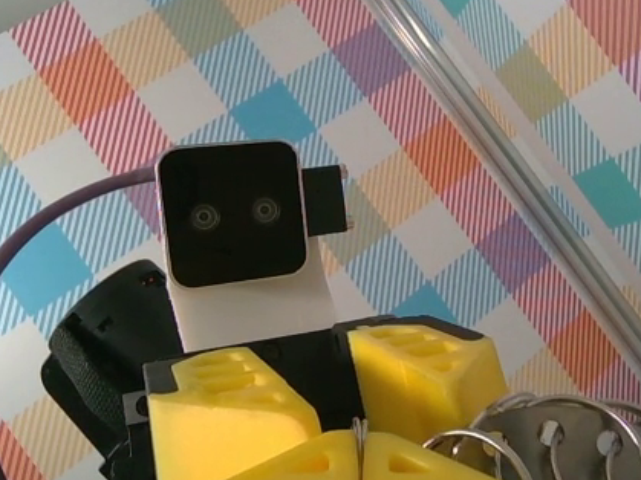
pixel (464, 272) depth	839 millimeters
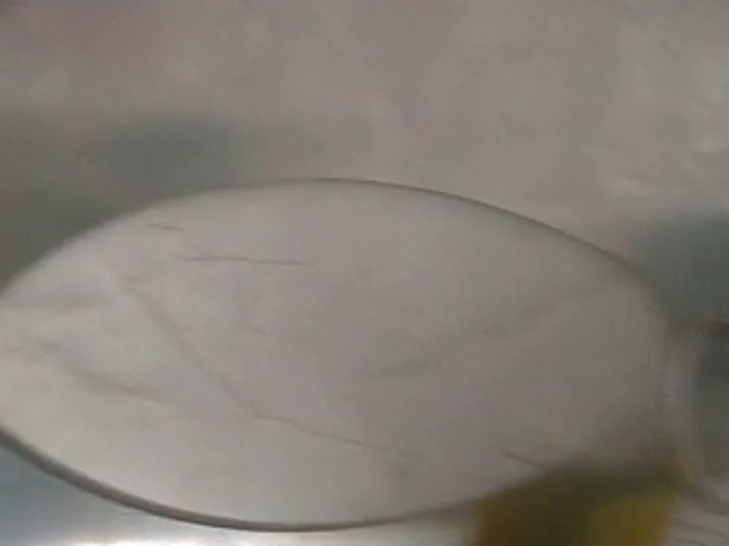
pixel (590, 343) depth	118 millimeters
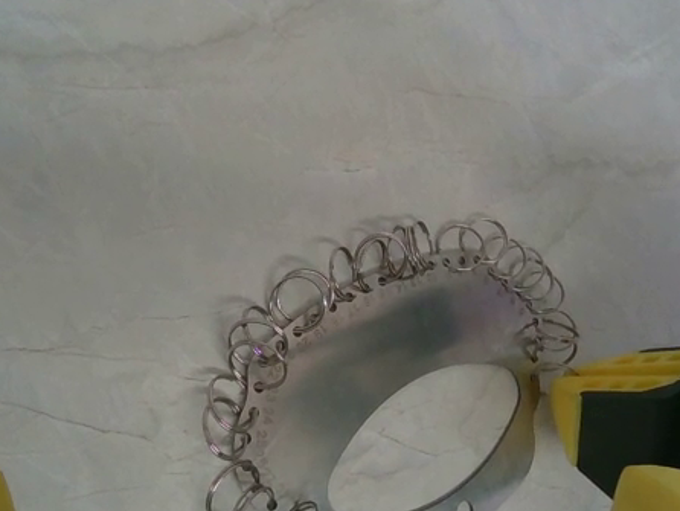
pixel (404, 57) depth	304 millimeters
